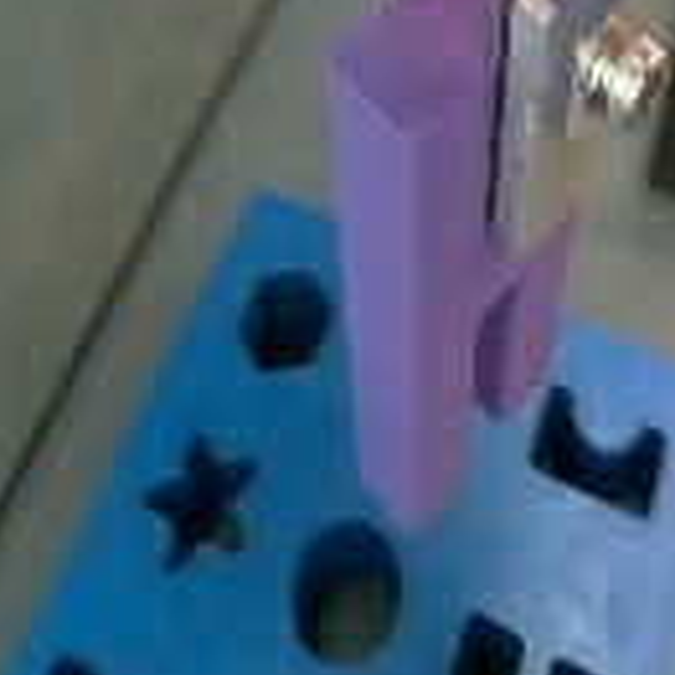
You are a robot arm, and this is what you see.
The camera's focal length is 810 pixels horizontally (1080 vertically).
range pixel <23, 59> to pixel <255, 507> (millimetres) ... 203
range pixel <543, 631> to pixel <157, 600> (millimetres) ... 143
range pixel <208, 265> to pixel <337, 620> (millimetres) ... 164
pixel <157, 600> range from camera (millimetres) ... 312
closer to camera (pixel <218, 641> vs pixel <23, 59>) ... pixel <218, 641>
